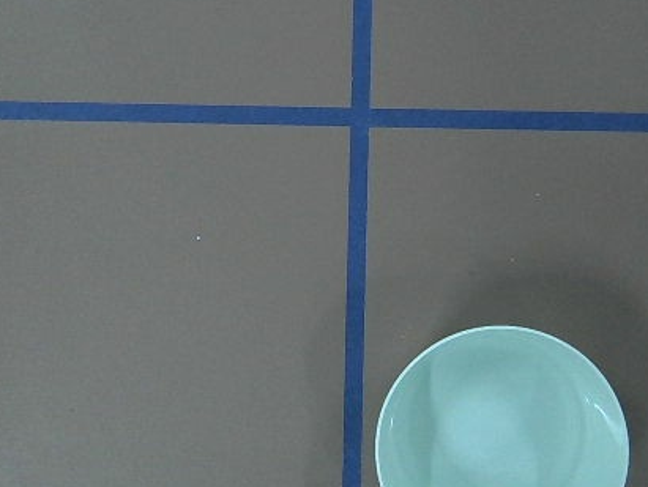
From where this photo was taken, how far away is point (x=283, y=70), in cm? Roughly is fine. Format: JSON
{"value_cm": 39}
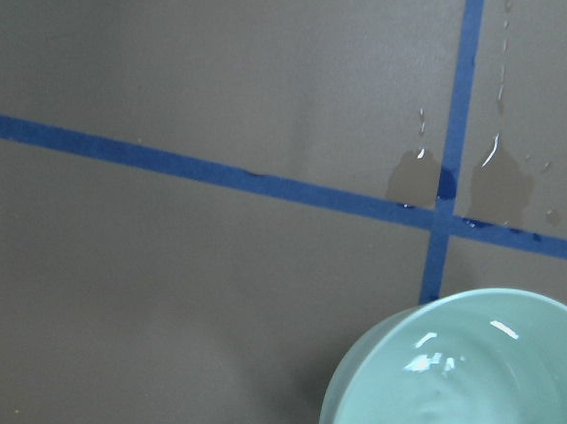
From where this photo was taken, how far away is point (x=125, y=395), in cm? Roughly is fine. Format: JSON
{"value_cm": 20}
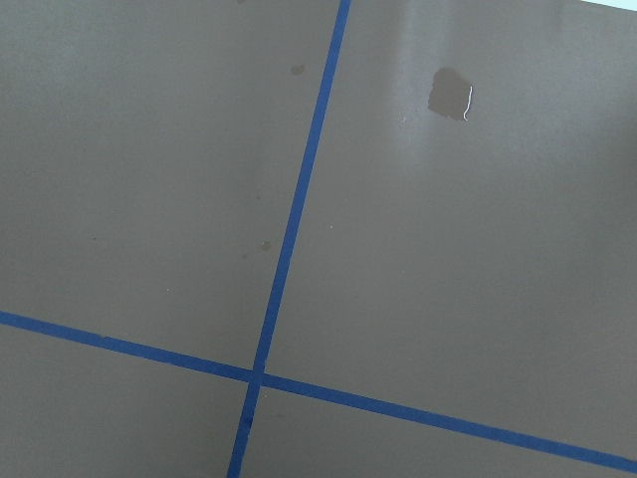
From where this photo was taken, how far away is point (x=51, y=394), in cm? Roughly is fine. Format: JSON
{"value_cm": 38}
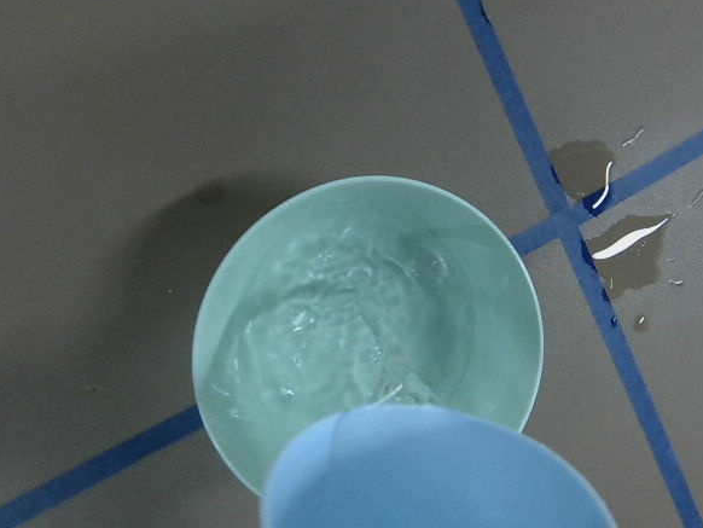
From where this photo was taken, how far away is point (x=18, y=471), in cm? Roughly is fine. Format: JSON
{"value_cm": 21}
